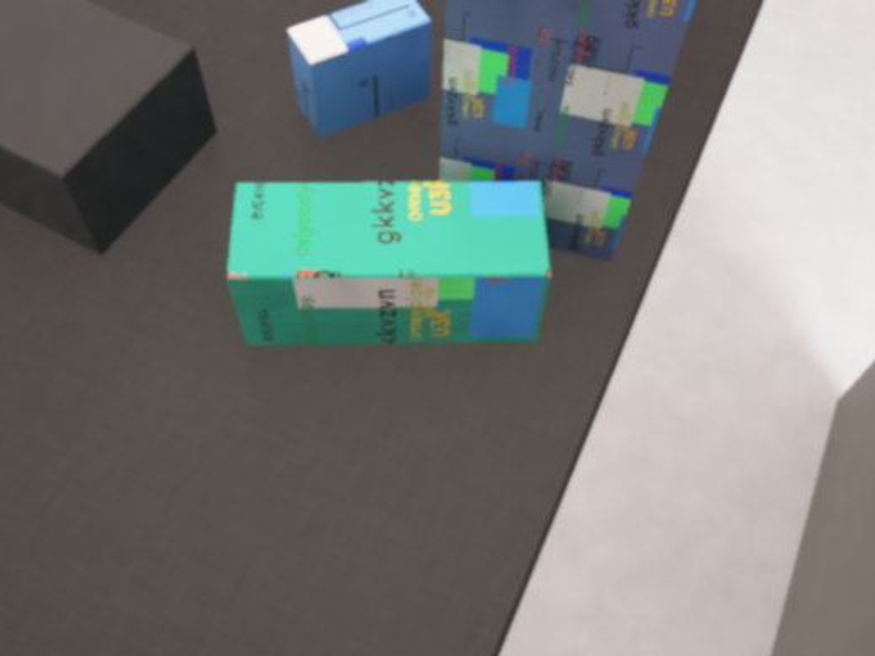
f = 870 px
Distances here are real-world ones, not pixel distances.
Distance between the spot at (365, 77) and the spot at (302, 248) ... 10.4 cm
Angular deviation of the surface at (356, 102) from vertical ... 0 degrees
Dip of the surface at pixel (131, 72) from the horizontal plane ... 0 degrees
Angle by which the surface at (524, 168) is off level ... 90 degrees
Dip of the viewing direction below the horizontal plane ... 57 degrees
